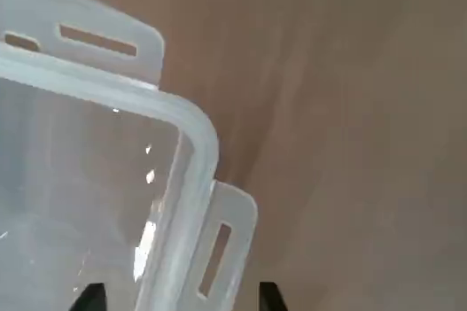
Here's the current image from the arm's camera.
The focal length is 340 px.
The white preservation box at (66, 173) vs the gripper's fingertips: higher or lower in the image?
Higher
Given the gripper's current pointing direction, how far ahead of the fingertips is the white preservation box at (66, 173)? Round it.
11 cm
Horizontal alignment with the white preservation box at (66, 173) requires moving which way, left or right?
Left
